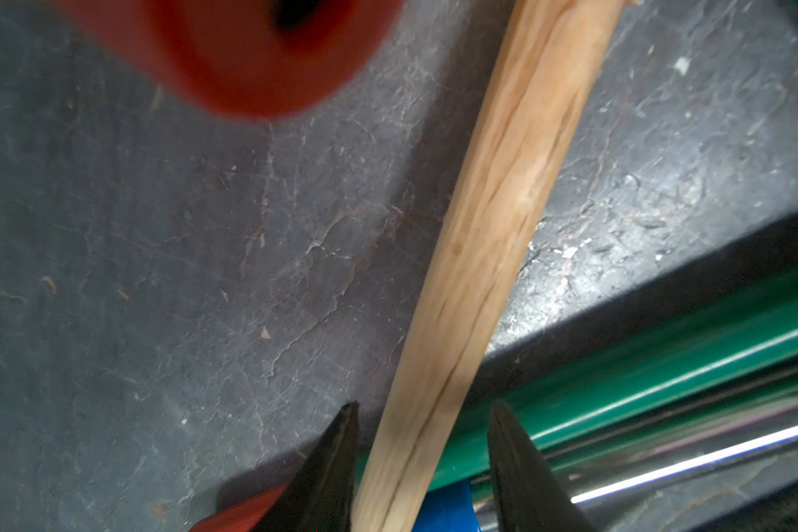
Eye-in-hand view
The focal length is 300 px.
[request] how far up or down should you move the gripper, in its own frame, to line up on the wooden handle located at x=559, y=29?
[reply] Move 101 mm up.
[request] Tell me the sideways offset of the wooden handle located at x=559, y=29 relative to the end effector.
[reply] Estimate: 33 mm right.
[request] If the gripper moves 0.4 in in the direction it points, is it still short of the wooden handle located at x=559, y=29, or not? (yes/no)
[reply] Yes
